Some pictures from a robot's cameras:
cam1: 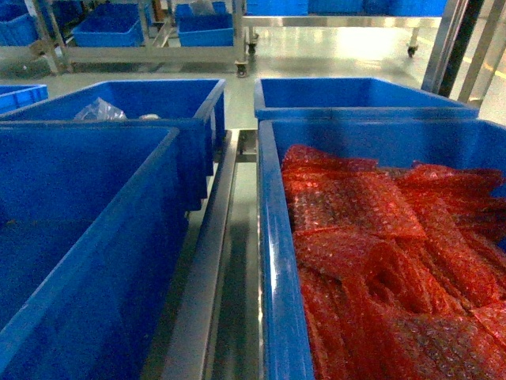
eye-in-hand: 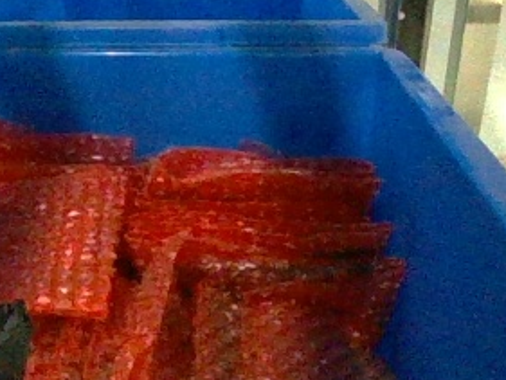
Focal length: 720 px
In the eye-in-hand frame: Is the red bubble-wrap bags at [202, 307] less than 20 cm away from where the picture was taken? no
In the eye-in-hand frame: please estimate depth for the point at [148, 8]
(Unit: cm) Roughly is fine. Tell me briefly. Looks like 92 cm.
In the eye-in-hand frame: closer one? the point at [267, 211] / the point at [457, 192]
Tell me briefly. The point at [457, 192] is closest.
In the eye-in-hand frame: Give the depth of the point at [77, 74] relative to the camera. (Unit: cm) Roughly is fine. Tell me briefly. I'd estimate 48 cm.
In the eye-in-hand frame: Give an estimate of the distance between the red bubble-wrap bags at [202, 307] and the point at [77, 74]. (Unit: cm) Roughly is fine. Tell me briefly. About 20 cm.
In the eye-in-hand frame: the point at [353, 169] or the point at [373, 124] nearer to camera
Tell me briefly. The point at [353, 169] is the nearer one.
